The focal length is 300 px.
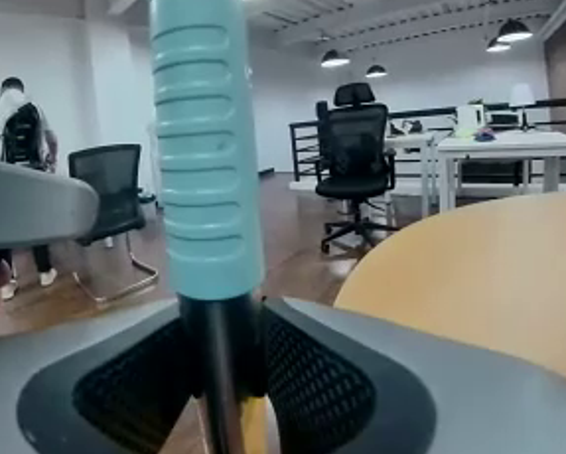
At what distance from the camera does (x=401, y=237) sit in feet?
1.73

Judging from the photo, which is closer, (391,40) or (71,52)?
(71,52)

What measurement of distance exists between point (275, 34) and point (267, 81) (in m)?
0.99

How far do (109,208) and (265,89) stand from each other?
4041 mm

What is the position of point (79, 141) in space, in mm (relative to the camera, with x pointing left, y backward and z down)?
(2295, -2772, -890)

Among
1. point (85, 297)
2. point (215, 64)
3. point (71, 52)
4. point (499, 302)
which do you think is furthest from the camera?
point (71, 52)

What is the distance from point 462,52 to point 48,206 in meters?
6.03

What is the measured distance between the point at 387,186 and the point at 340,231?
1.522ft

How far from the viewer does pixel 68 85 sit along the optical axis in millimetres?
2489

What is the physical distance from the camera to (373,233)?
7.911 feet

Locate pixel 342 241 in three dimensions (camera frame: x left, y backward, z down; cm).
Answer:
(-45.3, -232.3, 11.8)

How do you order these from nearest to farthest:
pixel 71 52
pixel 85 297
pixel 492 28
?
1. pixel 85 297
2. pixel 71 52
3. pixel 492 28

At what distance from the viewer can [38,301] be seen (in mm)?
1644

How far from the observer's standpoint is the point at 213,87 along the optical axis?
6.1 cm

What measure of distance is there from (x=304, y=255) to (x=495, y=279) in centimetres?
180.3

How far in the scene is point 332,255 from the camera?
213.4cm

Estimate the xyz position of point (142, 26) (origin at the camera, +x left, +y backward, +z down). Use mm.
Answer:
(1793, -2977, -2554)

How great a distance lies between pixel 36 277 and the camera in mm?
1947

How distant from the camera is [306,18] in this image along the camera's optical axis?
438.3 cm

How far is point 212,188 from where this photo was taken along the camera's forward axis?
68 mm

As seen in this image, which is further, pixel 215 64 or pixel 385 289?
pixel 385 289
